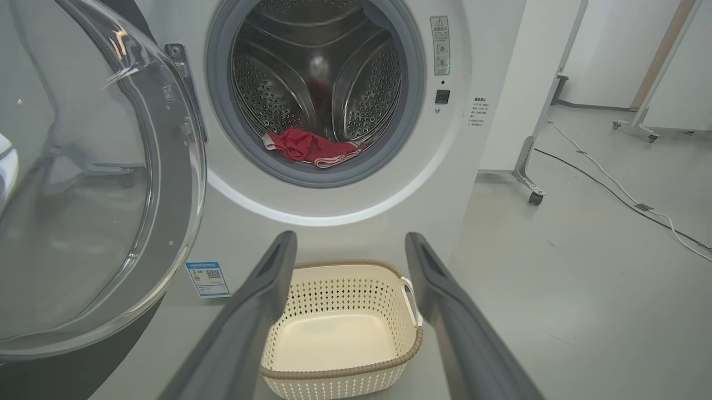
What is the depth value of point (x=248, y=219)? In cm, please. Maybe 49 cm.
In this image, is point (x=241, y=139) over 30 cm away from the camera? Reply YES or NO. YES.
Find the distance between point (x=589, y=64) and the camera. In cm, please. I'd say 231 cm.
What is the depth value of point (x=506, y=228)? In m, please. Approximately 0.93 m.
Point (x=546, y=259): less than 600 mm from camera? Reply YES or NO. NO.
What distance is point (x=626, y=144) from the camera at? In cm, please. Approximately 184 cm.
